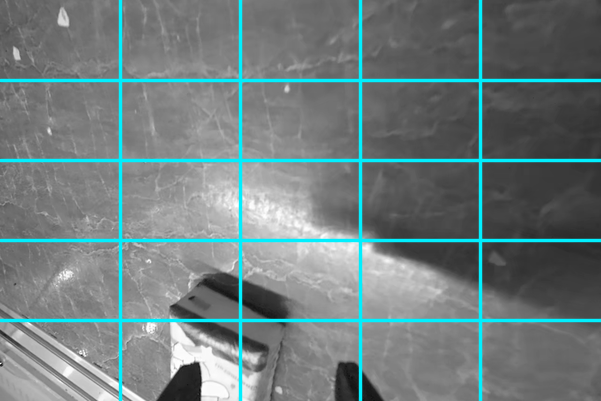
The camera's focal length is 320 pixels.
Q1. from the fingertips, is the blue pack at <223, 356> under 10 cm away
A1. Yes.

